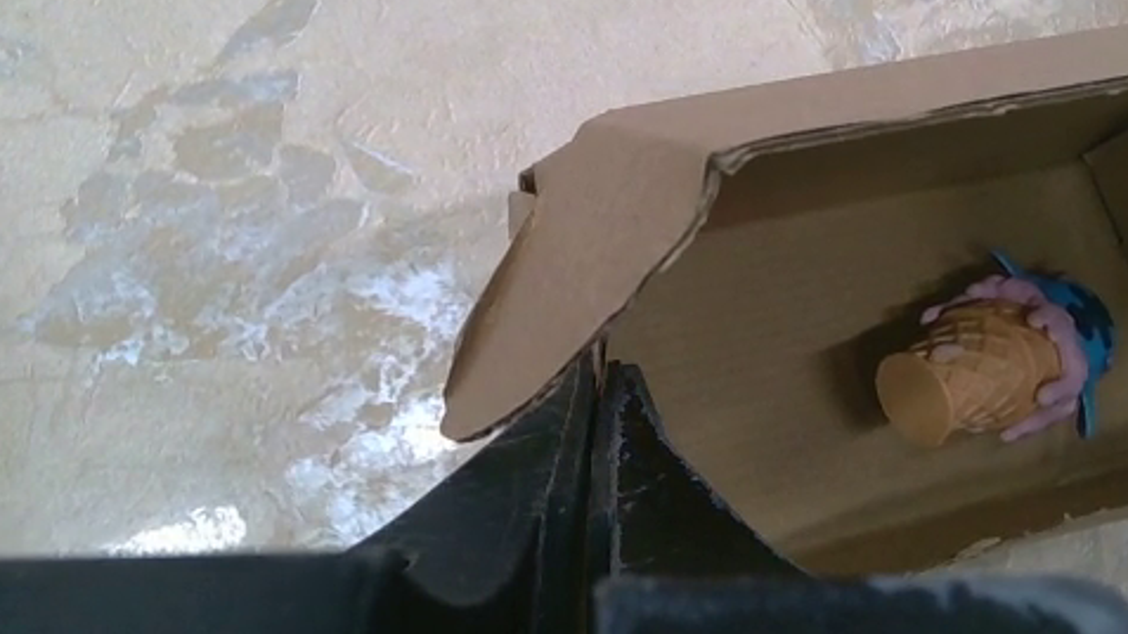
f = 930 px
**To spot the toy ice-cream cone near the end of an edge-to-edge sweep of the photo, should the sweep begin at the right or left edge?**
Left.

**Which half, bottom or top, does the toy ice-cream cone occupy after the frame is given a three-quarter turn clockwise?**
Top.

